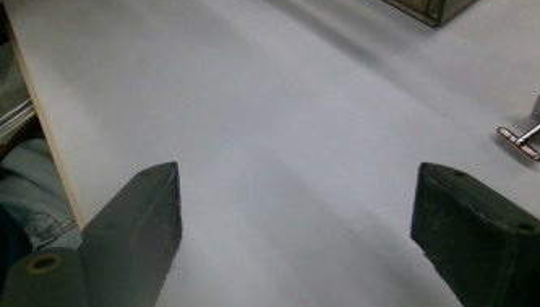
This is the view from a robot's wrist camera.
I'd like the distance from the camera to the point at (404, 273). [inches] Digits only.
4.7
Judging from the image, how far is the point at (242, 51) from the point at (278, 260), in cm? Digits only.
11.4
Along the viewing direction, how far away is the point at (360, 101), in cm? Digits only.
15.9
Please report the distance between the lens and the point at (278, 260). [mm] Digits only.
132
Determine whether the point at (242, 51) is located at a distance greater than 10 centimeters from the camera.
yes
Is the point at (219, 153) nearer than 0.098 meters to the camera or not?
no
